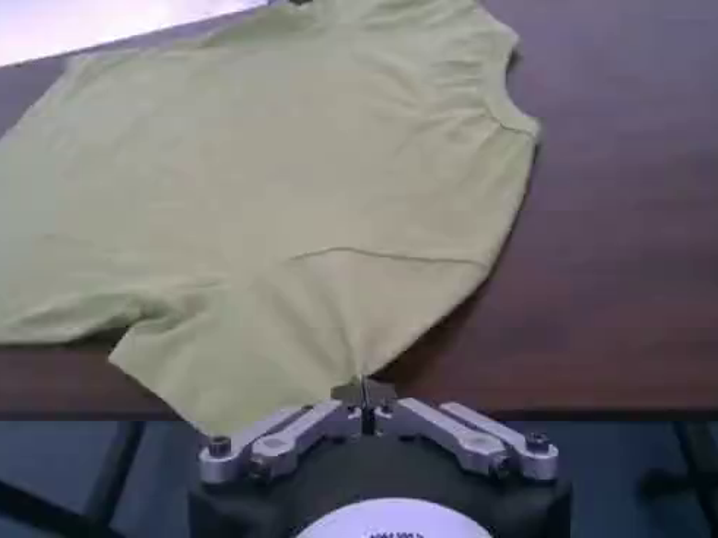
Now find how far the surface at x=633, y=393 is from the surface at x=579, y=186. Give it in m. 0.142m
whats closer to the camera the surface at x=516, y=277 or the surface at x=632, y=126 the surface at x=516, y=277
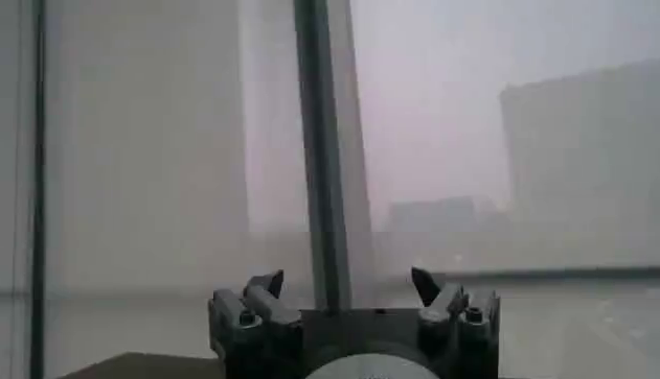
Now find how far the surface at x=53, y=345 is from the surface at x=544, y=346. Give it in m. 1.531m
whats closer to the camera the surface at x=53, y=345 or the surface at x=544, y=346 the surface at x=544, y=346
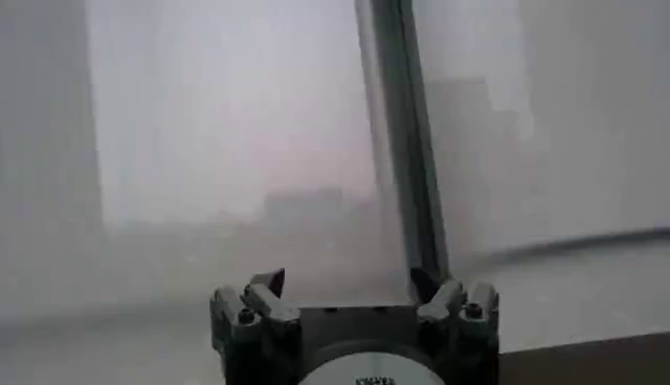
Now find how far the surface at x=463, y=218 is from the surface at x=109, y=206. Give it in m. 0.828m
